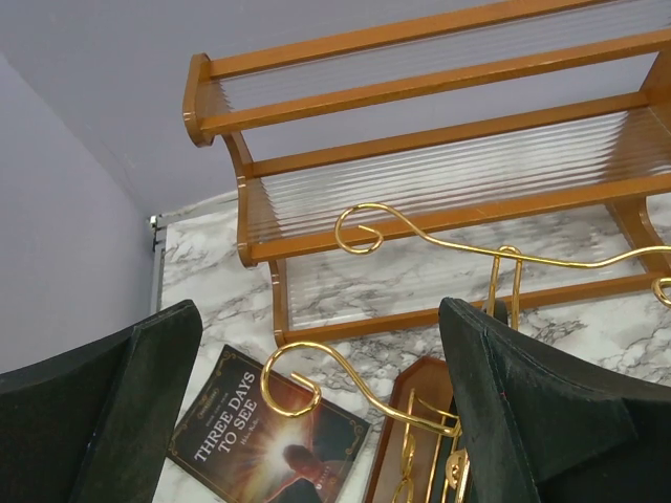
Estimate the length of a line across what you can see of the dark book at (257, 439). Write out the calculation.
Real size: about 20.5 cm
Endpoints: (193, 404), (342, 487)
Size in the image = sqrt((342 - 193)^2 + (487 - 404)^2) = 171 px
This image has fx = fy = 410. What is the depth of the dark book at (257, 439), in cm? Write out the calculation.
Depth = focal length * real size / size in the image = 410 * 20.5 / 171 = 49.2 cm
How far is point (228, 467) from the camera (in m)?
0.459
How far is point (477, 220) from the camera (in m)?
0.414
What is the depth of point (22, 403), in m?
0.065
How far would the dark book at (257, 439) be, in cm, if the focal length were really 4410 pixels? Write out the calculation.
Depth = focal length * real size / size in the image = 4410 * 20.5 / 171 = 528.7 cm
